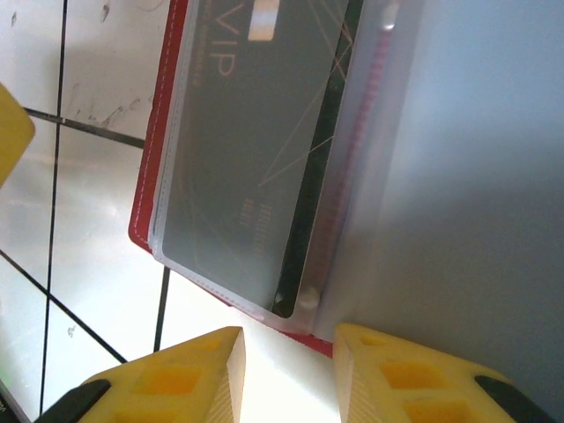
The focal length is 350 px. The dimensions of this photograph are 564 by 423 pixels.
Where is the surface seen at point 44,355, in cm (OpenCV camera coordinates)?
(-14.6, 8.6, 21.1)

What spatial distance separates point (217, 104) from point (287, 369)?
0.083 metres

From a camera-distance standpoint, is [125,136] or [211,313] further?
[125,136]

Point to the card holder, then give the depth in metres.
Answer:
[145, 220], 0.133 metres

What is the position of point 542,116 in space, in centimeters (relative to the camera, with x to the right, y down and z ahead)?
(5.2, -1.9, 6.8)

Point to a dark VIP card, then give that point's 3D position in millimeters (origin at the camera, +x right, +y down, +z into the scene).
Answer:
(238,150), at (-12, -19, 100)

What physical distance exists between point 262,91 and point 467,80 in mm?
50

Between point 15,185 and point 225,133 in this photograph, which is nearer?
point 225,133

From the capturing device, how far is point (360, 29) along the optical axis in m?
0.079

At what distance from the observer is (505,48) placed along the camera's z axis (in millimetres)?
71

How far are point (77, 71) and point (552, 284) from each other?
20.0cm

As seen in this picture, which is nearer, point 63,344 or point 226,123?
point 226,123

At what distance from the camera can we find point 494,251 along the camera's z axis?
74 millimetres

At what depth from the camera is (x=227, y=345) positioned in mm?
77

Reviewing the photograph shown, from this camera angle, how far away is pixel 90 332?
0.177 meters

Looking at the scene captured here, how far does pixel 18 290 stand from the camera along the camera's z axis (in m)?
0.228

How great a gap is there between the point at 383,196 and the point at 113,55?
133 mm

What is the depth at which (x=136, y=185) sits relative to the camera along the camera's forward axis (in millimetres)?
146

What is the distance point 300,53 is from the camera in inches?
3.43
